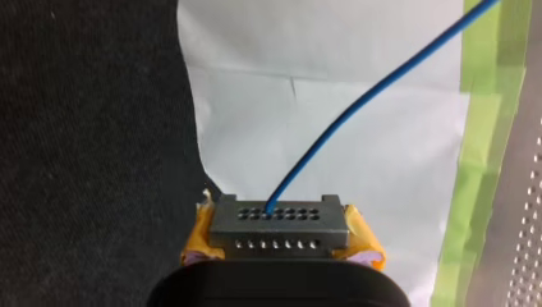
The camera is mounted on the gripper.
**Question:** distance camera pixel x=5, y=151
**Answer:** approximately 0.337 meters

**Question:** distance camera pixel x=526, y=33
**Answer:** approximately 0.322 meters

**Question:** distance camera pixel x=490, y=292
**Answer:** approximately 0.483 meters

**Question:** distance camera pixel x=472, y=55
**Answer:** approximately 0.350 meters

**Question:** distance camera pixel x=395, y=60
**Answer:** approximately 0.383 meters

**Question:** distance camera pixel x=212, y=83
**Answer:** approximately 0.510 meters

